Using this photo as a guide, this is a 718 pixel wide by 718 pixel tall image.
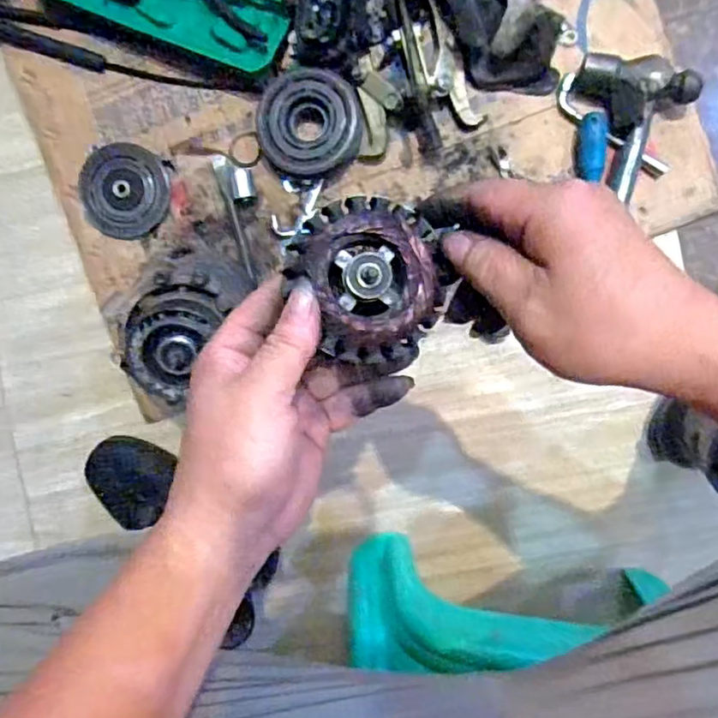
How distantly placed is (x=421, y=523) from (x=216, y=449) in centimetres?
50.7

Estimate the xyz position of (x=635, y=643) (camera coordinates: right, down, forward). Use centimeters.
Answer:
(14.7, 15.1, 33.6)

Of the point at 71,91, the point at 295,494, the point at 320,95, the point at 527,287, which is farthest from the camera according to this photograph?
the point at 71,91

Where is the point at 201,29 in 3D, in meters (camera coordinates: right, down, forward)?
(-0.175, -0.368, 0.705)

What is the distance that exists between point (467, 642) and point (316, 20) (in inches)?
23.71

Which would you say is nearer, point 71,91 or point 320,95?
point 320,95

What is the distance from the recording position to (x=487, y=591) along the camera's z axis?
0.720 metres

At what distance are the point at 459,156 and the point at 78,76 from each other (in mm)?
461

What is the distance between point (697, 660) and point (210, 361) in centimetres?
28.5

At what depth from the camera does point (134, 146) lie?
744 millimetres

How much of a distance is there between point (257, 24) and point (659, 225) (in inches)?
19.50

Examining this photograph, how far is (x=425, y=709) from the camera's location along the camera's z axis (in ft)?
1.138

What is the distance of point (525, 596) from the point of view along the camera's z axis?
72.3 cm

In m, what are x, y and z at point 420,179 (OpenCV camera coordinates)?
(0.069, -0.202, 0.712)

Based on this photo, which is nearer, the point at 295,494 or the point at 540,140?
the point at 295,494

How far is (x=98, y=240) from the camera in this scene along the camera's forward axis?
73.8cm

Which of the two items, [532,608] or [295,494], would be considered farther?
[532,608]

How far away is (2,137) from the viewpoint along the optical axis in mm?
777

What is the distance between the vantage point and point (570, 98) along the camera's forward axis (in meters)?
0.681

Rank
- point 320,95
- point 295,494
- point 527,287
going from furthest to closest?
point 320,95, point 295,494, point 527,287

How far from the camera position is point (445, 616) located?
0.546 meters

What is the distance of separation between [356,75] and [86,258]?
37.4 centimetres

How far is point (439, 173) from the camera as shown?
2.321ft
